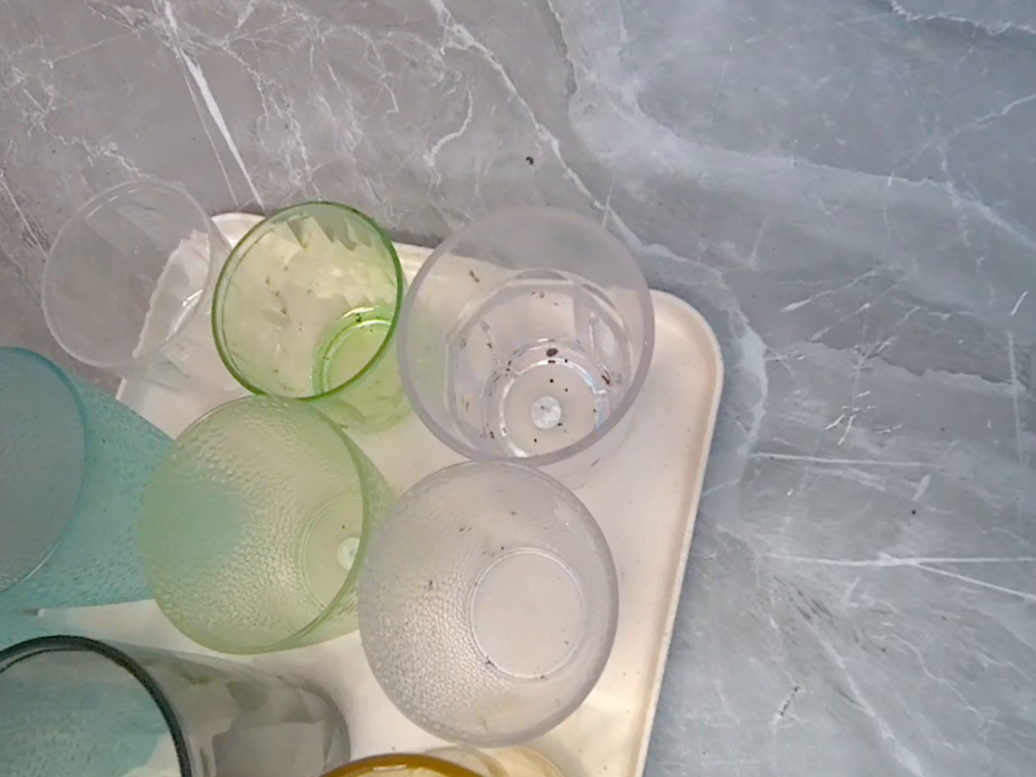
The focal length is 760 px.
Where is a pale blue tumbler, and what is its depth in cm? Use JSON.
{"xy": [16, 463], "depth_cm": 23.8}
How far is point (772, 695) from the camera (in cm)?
29.1
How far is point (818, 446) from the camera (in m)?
0.309
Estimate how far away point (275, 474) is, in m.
0.238
